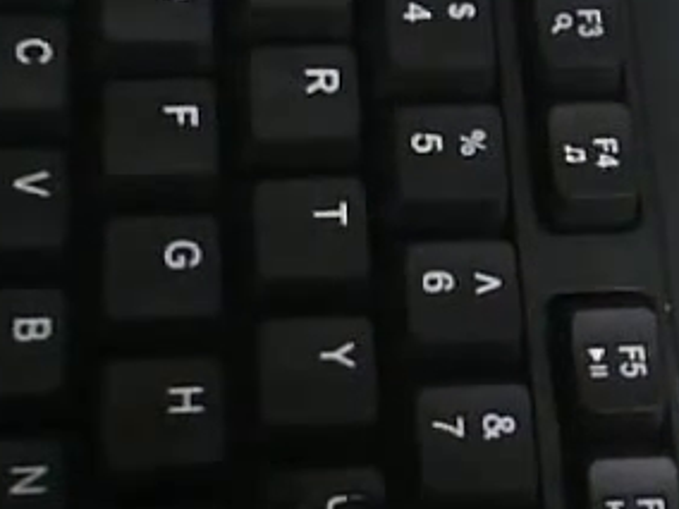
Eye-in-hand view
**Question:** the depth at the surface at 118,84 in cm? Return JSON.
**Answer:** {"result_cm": 15.5}

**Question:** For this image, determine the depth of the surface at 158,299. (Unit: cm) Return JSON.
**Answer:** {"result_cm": 14.6}

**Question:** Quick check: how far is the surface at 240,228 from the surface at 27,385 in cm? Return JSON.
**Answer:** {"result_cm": 3.3}

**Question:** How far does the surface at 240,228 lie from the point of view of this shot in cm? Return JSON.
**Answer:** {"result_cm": 15.1}

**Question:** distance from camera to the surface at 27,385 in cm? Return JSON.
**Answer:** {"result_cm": 14.1}

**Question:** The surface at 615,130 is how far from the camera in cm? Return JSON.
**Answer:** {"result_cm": 15.8}

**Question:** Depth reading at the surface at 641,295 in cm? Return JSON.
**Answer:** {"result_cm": 15.4}

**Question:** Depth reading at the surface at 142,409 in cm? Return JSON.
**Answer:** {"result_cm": 14.1}

